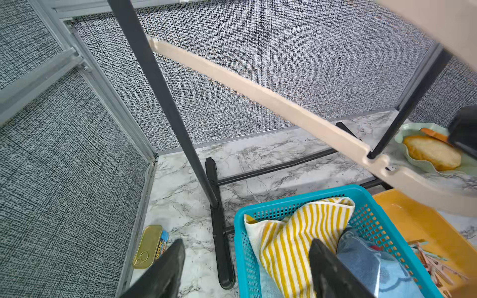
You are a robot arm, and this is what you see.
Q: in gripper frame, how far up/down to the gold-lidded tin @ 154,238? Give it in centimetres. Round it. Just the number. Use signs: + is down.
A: +30
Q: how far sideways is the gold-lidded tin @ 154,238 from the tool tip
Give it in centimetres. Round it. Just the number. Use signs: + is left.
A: +23
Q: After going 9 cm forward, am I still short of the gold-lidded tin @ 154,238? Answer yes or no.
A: yes
